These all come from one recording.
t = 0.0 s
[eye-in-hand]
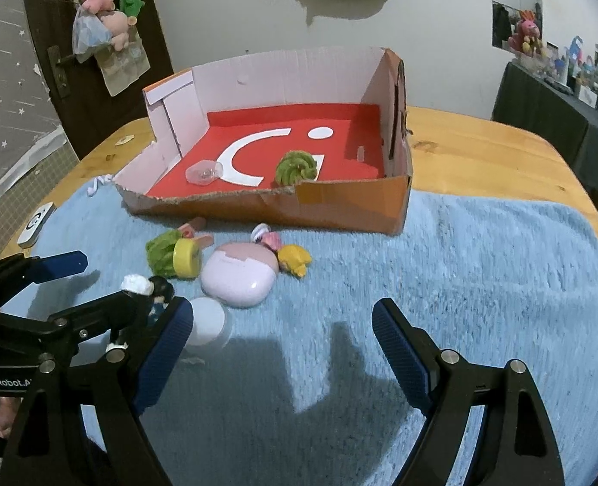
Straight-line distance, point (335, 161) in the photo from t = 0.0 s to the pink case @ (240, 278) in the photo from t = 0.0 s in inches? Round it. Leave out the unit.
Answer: 7
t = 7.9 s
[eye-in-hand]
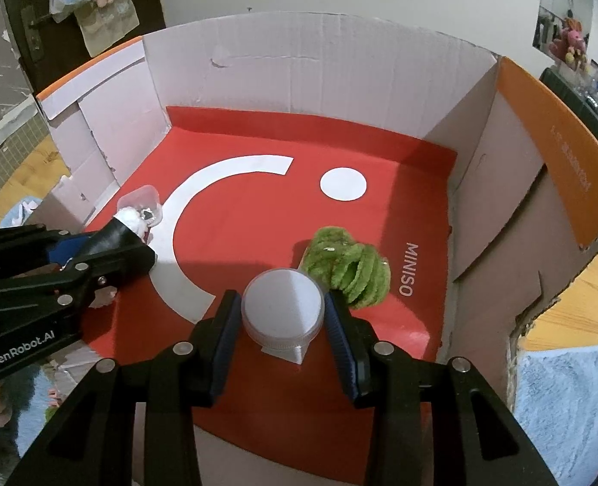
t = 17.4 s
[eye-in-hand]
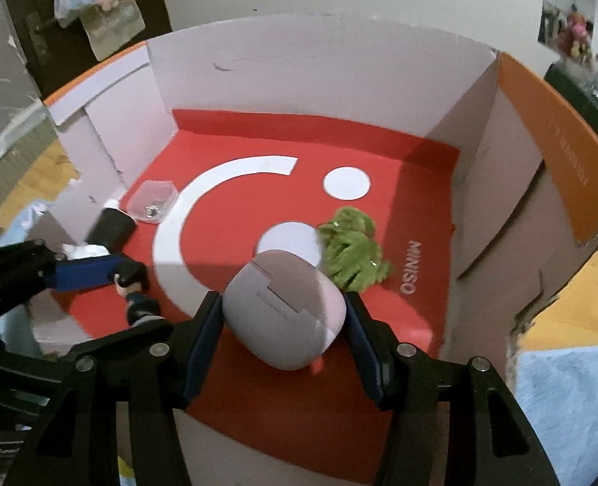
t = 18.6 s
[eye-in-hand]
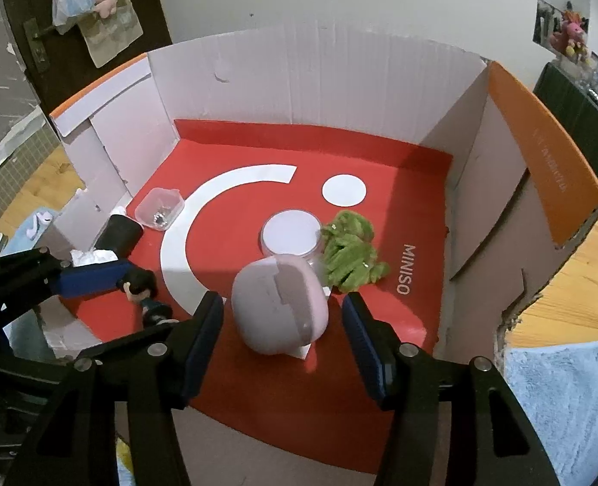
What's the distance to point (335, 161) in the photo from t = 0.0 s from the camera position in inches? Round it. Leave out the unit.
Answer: 11
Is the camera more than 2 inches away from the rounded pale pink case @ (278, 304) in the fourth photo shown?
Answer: Yes.
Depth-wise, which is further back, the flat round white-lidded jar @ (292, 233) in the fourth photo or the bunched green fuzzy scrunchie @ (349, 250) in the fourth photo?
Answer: flat round white-lidded jar
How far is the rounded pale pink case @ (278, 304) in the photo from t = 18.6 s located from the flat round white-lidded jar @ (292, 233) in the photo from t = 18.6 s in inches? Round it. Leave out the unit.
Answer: 2
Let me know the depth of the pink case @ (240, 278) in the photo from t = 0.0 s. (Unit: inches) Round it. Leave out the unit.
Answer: 6
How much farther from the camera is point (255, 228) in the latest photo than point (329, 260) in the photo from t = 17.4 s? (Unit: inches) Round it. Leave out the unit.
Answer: 2
